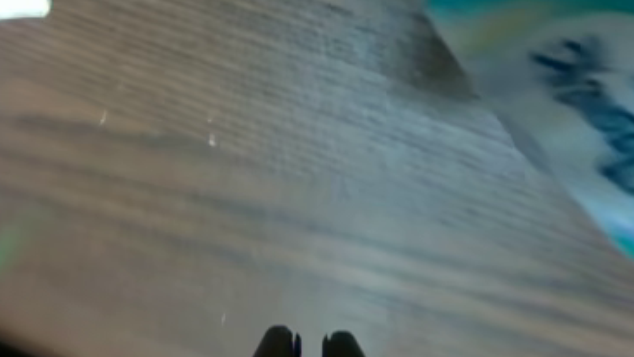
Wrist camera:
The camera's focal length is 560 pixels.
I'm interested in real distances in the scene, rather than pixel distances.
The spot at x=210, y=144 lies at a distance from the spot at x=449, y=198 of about 5.6cm.
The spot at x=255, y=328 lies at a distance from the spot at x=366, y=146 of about 9.2cm.
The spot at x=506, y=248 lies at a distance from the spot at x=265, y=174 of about 5.6cm.
